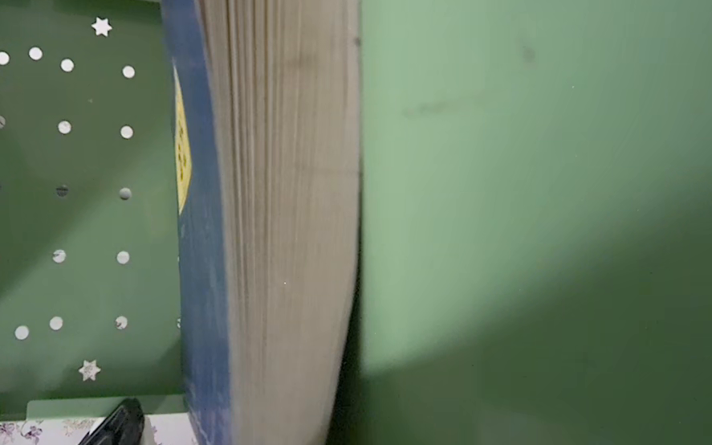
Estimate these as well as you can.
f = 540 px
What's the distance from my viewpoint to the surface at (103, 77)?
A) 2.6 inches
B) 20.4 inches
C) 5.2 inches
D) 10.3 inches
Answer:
D) 10.3 inches
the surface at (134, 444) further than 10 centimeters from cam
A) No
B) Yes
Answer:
B) Yes
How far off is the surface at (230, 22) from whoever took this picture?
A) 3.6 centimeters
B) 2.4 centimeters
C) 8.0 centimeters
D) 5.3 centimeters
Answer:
C) 8.0 centimeters
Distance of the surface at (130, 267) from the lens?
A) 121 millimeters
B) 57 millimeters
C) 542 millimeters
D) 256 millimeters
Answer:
D) 256 millimeters
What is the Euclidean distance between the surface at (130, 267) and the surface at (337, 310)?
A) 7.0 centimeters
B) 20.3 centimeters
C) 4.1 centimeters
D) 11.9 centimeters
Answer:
B) 20.3 centimeters
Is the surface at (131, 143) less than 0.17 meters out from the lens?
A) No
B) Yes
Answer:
A) No
